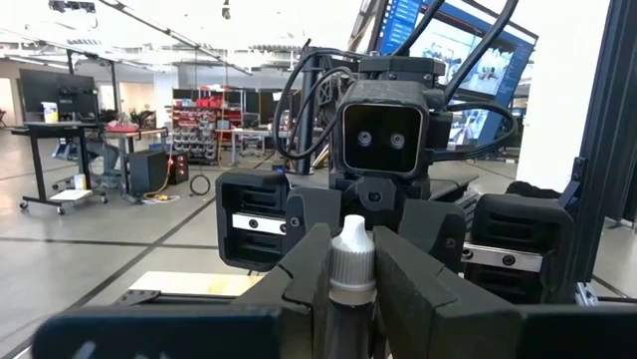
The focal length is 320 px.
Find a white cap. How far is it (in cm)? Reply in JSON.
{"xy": [352, 280], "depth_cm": 9.4}
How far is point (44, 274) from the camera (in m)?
2.240
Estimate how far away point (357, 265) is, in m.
0.094
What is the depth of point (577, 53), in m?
3.009
